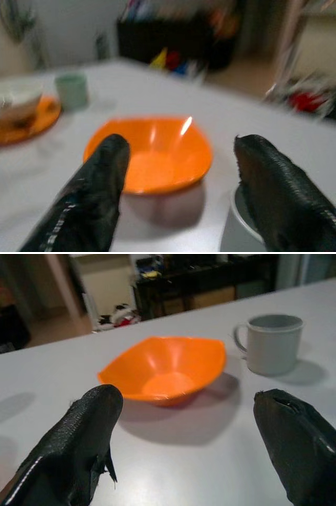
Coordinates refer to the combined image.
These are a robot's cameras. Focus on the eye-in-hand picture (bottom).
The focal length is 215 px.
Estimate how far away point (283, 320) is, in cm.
35.4
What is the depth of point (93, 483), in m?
0.073
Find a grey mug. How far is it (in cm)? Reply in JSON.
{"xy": [272, 342], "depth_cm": 31.8}
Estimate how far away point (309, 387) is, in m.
0.314
